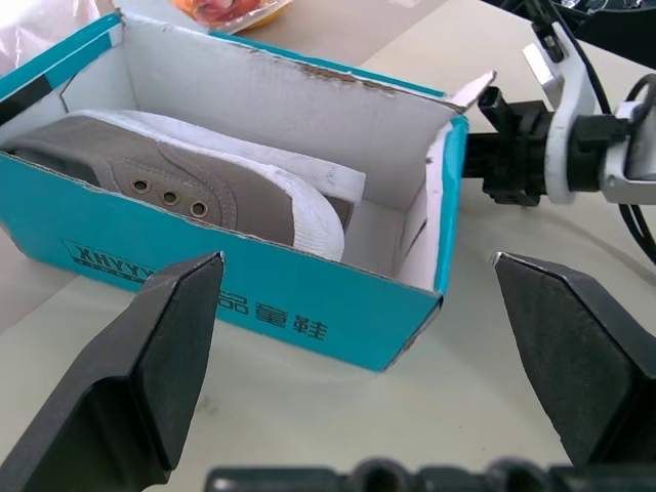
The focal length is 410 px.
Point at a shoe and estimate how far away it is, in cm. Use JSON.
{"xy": [244, 195], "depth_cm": 19.7}
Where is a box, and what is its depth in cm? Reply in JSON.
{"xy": [354, 120], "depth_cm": 24.7}
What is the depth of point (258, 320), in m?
0.207
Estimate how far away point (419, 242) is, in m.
0.199
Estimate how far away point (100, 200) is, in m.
0.162
